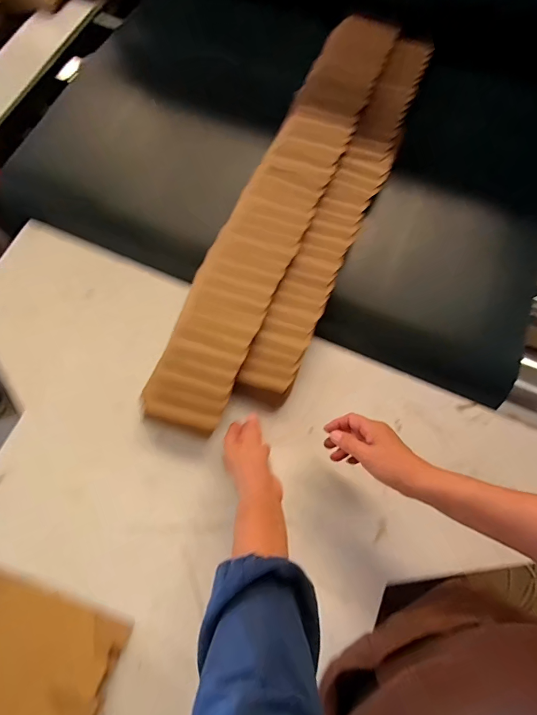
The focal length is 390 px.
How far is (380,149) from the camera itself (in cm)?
74.0

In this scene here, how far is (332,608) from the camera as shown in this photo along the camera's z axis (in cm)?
54.6

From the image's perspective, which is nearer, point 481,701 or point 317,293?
point 481,701

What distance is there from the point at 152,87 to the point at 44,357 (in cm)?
67.3

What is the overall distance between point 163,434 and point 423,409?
0.417 meters

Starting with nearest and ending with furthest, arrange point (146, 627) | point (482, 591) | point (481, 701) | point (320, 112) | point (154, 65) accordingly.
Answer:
point (481, 701), point (482, 591), point (146, 627), point (320, 112), point (154, 65)

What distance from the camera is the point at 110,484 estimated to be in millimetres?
591

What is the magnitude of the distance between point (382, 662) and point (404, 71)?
39.62 inches

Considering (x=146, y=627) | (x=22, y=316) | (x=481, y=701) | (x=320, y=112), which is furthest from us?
(x=320, y=112)

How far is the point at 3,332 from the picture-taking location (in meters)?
0.626

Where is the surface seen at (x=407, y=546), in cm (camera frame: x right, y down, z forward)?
(20.5, 28.0, 56.9)

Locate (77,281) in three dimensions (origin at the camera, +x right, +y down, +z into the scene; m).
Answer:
(-0.330, -0.131, 0.666)

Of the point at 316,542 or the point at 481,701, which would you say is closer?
the point at 481,701

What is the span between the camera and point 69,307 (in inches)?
25.47

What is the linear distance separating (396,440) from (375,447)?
29 millimetres

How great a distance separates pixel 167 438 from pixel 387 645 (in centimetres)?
38.7

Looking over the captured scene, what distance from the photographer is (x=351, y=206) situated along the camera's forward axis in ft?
2.245

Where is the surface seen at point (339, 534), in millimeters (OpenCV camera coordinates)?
(107, 267, 579)

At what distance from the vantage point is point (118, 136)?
89.2 centimetres

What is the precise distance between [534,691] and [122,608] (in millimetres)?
527

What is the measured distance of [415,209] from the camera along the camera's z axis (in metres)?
0.715

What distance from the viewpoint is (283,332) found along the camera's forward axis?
607mm

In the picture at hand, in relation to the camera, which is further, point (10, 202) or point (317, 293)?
point (10, 202)
